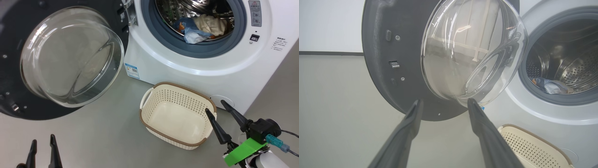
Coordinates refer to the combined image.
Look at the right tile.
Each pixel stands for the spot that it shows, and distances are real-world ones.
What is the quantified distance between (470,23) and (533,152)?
2.132ft

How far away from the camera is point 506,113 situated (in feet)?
1.958

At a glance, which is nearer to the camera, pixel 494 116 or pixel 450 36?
pixel 450 36

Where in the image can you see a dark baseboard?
(329, 52)

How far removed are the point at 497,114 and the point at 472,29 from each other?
52.6 cm

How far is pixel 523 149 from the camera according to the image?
56.0cm

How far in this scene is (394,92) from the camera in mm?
246

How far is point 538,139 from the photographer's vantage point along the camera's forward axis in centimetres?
51.0

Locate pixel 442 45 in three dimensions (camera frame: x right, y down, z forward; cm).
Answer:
(-1.2, -9.3, 23.9)

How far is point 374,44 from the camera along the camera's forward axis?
0.194m

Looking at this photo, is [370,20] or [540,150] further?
[540,150]

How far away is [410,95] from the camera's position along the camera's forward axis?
0.267m

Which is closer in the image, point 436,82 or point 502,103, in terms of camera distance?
point 436,82

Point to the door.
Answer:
[448, 55]

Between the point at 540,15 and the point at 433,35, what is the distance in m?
0.428

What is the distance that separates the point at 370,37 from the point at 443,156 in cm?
52.2

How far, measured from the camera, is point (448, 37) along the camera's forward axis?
0.766ft

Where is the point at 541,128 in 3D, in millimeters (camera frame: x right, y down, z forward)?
(433, 187, 514)

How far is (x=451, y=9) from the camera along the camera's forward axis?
0.692 feet
